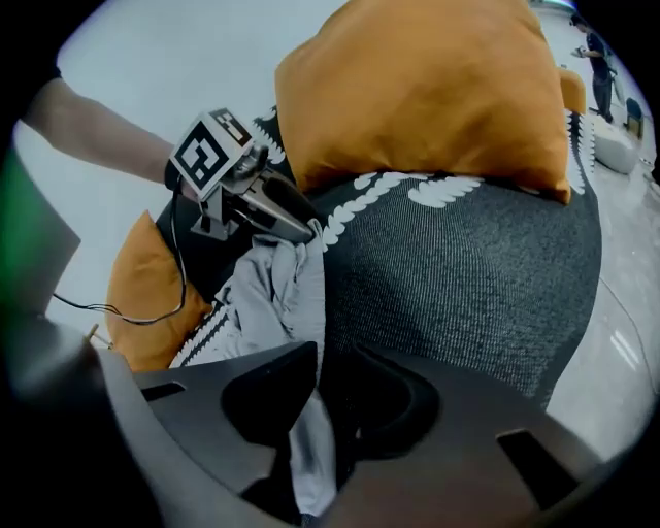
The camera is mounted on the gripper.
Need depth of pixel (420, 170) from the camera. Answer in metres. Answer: The depth is 0.171 m.
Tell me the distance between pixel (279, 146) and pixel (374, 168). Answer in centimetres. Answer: approx 31.5 cm
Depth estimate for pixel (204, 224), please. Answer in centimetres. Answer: 18.9 cm, roughly.
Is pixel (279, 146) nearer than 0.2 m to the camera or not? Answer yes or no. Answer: no
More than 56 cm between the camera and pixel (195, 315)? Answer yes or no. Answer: no
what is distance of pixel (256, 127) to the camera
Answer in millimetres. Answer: The camera is 322 mm from pixel (256, 127).
